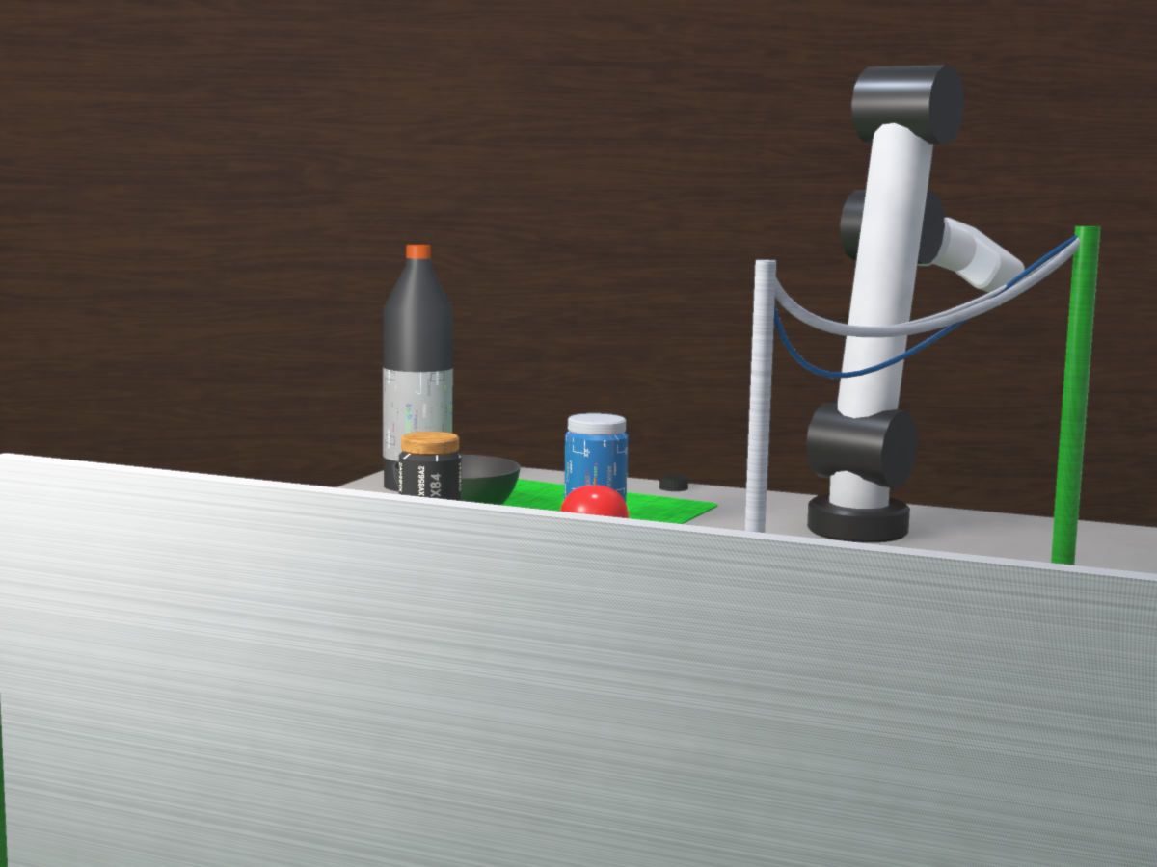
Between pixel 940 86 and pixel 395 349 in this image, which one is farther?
pixel 395 349

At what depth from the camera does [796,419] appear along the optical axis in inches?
179.09

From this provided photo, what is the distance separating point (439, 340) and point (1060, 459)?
2.608 ft

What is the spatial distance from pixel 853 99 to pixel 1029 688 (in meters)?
0.873

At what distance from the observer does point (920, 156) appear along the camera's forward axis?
5.765 feet

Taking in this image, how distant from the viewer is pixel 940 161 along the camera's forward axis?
4483 millimetres

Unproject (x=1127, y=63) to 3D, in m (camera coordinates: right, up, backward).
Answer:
(1.595, 1.077, -4.520)

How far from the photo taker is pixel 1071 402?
1494 millimetres

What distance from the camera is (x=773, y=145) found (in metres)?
4.400

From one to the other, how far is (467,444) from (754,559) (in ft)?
10.724

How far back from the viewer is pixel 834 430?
1773mm

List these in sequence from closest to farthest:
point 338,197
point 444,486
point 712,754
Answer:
point 712,754
point 444,486
point 338,197

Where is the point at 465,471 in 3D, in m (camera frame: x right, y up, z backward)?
(-0.139, -0.047, -1.906)

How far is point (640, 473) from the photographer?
450.3 centimetres

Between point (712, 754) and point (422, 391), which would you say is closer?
point (712, 754)

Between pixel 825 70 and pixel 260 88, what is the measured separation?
5.138ft

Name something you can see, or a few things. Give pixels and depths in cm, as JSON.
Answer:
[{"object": "bottle", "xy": [416, 357], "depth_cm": 194.8}]

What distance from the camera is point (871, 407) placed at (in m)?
1.762
